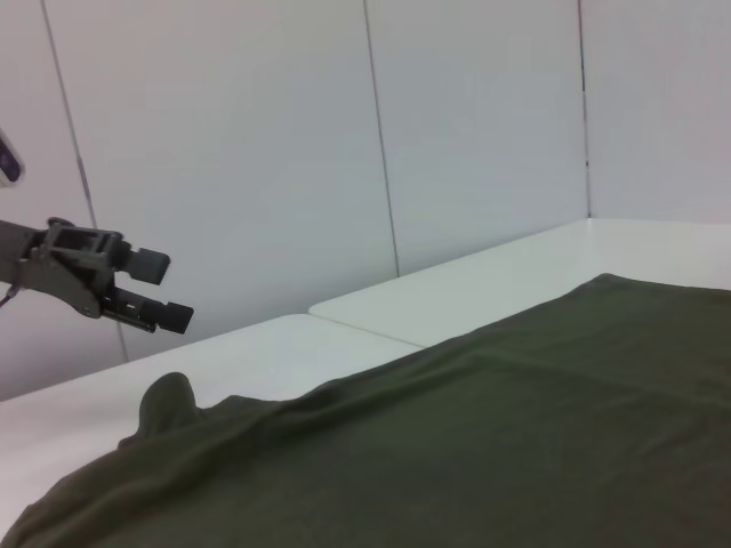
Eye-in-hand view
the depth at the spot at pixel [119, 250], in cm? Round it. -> 57 cm
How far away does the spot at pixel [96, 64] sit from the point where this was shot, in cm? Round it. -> 79 cm
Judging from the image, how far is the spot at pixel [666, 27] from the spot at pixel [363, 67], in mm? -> 461 mm
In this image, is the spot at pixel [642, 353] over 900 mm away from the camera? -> no
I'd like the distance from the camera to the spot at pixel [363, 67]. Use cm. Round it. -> 97 cm
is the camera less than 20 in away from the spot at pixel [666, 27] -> no
